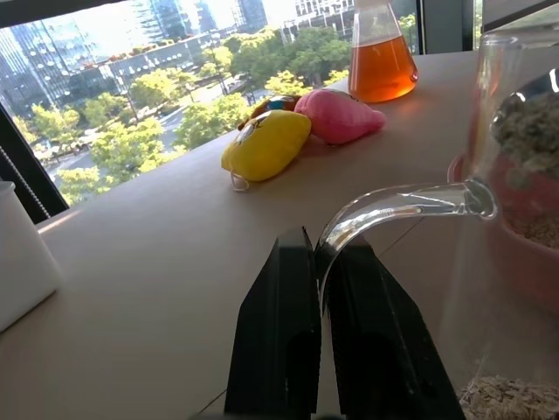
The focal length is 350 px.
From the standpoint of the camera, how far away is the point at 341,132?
14.07 inches

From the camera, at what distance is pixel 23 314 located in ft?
0.873

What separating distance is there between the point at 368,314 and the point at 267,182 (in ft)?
0.973

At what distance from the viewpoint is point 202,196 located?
1.234 feet

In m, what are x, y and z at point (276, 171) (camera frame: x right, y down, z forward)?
(-0.004, -0.042, 0.351)

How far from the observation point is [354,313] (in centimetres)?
6.5

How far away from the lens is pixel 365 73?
0.440 m

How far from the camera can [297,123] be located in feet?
1.113

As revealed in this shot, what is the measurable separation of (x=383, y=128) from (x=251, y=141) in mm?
151

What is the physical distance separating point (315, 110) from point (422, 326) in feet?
1.027

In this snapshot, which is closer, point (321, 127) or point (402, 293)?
point (402, 293)

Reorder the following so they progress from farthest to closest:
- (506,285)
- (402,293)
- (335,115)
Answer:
(335,115) > (506,285) > (402,293)

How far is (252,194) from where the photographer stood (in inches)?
13.51

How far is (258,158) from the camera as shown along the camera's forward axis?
1.123ft

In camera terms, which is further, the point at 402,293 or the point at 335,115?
the point at 335,115

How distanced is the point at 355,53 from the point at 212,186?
251 mm

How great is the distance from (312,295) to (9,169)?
0.681 metres

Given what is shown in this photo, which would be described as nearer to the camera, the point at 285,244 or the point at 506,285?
the point at 285,244

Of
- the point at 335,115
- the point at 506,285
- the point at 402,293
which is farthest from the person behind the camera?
the point at 335,115

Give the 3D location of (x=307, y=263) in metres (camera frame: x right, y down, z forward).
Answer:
(0.006, 0.011, 0.074)

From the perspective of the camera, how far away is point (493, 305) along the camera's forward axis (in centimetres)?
14.1

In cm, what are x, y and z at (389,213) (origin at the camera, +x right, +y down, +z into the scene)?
(2.9, 0.0, 9.3)

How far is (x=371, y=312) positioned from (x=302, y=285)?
14 mm
